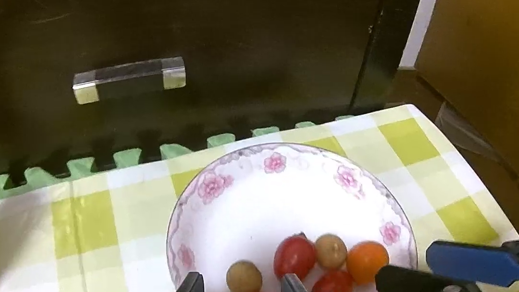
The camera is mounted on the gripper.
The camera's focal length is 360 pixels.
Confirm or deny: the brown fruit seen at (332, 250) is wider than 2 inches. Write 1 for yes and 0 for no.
0
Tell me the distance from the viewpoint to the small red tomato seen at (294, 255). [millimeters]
244
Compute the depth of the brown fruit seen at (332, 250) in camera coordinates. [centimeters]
25.1
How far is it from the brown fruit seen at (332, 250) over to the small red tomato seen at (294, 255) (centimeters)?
2.9
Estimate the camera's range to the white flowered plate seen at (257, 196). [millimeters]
297
